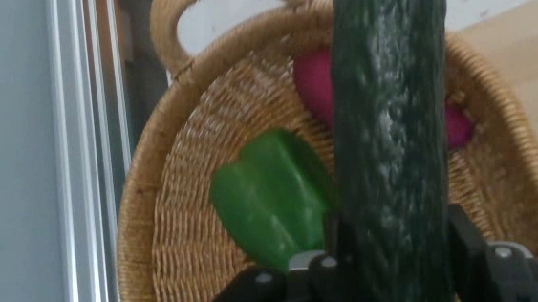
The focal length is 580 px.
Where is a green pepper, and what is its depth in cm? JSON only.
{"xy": [269, 201], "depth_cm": 33.9}
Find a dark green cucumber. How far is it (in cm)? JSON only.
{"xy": [391, 136], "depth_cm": 15.8}
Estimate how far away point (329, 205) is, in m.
0.331
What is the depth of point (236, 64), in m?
0.385
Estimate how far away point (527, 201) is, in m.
0.279
